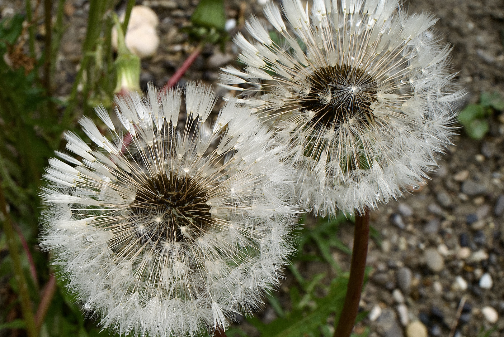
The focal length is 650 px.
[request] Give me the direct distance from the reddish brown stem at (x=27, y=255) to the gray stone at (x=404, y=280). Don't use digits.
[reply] Four inches.
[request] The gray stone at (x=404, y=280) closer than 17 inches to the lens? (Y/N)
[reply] Y.
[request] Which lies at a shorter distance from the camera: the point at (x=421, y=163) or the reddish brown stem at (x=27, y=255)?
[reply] The point at (x=421, y=163).
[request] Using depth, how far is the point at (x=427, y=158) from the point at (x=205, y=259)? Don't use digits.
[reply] Two inches.
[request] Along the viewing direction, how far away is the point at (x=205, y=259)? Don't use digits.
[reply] Five inches.
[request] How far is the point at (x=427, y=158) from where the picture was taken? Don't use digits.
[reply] Five inches.
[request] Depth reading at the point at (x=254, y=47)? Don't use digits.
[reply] Five inches.
